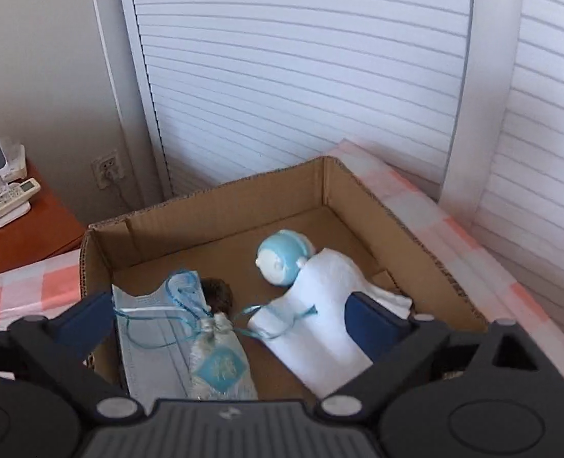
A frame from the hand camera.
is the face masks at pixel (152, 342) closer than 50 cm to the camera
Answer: yes
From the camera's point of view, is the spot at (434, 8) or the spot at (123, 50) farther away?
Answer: spot at (123, 50)
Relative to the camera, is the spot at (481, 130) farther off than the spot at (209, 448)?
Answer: yes
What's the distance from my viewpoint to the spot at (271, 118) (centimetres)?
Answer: 63.4
